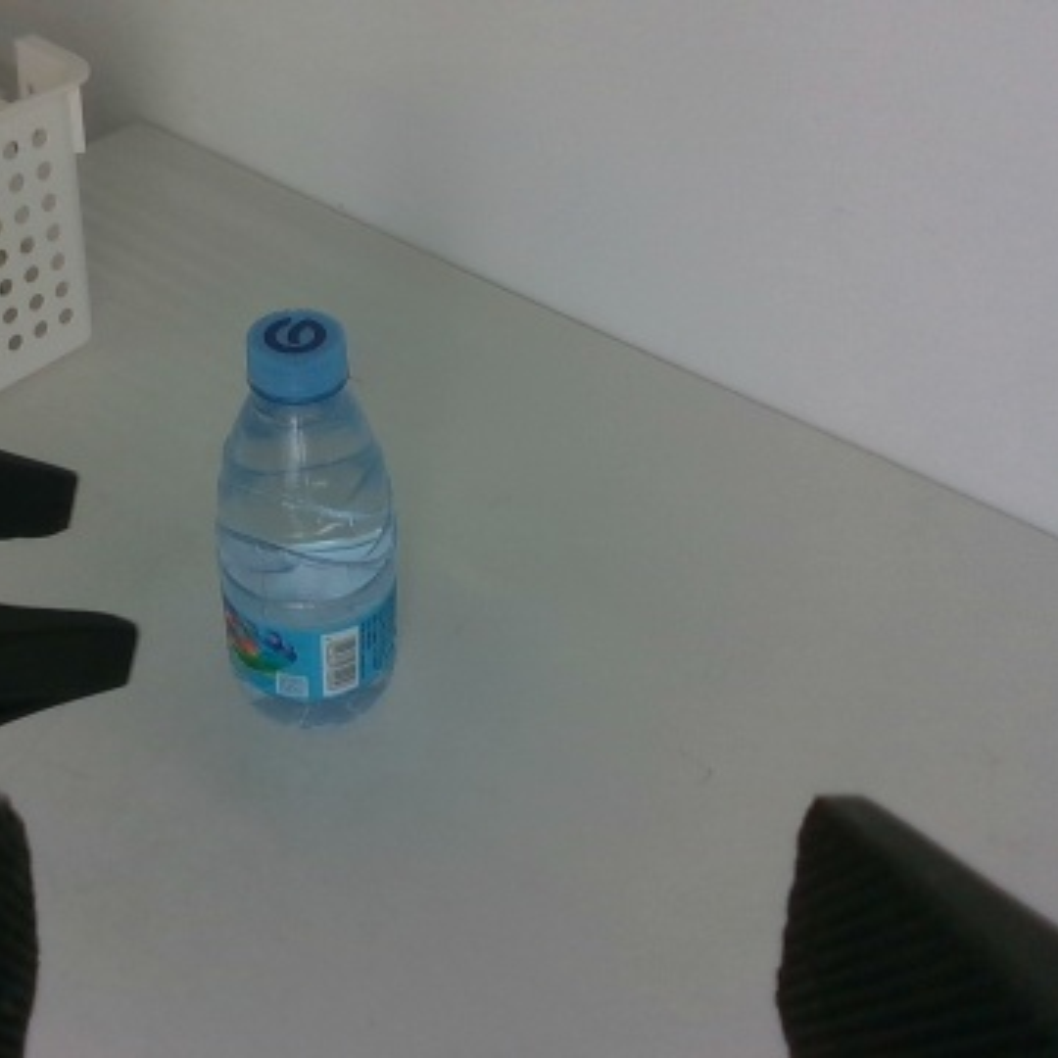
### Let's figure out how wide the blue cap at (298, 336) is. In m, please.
0.030 meters

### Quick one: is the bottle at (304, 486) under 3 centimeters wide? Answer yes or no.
no

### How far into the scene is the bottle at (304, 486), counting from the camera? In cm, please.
43.2 centimeters

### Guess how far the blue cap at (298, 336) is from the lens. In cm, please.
42.2 centimeters

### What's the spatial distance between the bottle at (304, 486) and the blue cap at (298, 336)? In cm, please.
4.8 centimeters

